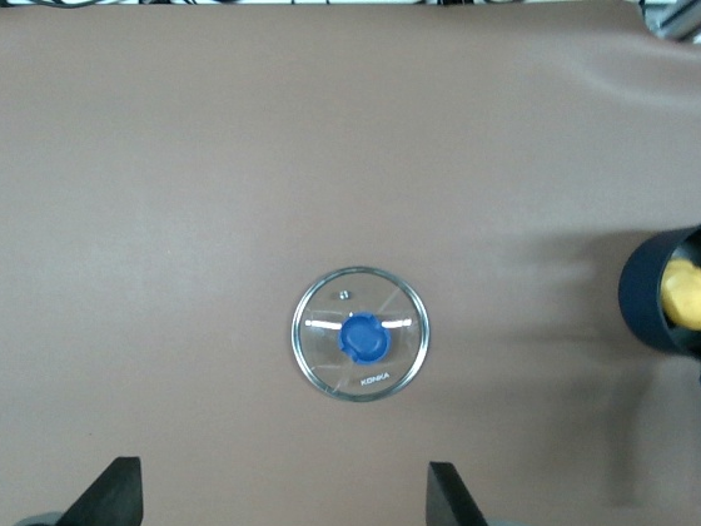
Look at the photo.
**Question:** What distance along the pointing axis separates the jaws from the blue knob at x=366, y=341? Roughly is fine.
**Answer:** 40cm forward.

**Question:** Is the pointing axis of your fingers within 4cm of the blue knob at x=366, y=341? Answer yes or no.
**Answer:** no

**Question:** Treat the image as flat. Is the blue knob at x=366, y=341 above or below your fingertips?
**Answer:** Above.

